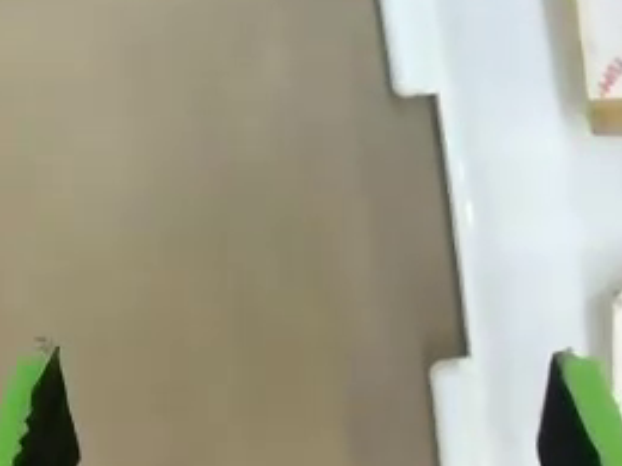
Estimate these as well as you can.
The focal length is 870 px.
What depth does the camera see the point at (139, 185) at in inches?

12.9 in

What depth does the camera see the point at (65, 166) at in inches?

12.8 in

What depth does the camera see the point at (324, 309) at in inches?

13.2 in

What depth does the camera see the point at (611, 373) at in inches?

12.9 in

